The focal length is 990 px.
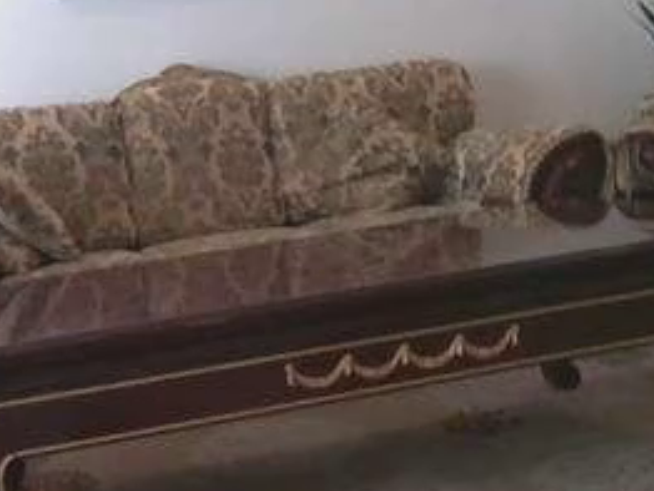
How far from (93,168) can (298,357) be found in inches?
71.25

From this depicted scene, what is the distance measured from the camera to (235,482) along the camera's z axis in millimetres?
2265

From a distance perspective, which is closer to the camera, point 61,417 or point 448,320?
point 61,417

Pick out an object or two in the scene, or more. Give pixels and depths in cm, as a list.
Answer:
- table (365, 270): 195.2 cm

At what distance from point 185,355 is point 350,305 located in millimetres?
303

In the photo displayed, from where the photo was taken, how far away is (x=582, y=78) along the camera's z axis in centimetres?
429.9

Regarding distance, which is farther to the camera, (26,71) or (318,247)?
(26,71)

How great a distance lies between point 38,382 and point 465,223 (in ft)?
4.101

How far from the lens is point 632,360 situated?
2.959 metres

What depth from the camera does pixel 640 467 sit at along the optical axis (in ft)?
7.136

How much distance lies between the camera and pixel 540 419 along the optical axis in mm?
2554

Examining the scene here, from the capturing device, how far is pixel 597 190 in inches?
130.88

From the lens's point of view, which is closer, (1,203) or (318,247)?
(318,247)

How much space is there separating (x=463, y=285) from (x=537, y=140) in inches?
59.28

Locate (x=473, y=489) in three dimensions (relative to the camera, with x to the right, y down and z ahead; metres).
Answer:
(0.311, 0.524, 2.128)

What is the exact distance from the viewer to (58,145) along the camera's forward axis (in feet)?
10.881

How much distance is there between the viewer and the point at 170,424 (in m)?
1.703

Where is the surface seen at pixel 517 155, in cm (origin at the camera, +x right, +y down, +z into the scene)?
(58.3, -26.9, 327.4)
